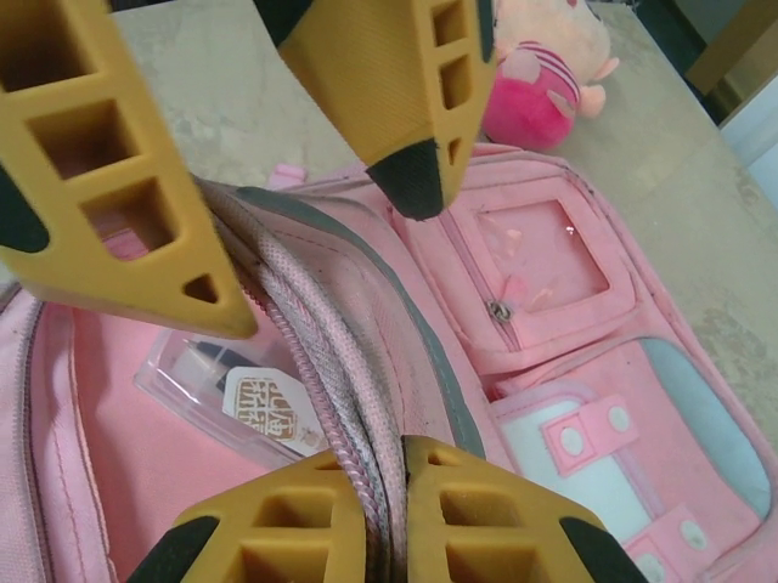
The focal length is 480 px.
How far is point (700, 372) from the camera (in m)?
0.28
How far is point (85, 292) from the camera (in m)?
0.06
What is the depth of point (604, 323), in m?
0.28
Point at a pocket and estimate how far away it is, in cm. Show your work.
Location: (528, 270)
Opposite edges: (471, 169), (572, 349)
Size in pixels = sqrt((572 - 471)^2 + (349 - 169)^2) = 206 px
Real size ≈ 12.8 cm
Distance = focal length * real size / size in pixels = 480 * 12.8 / 206 = 29.8 cm
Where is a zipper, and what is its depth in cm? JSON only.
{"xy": [501, 315], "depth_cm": 25.1}
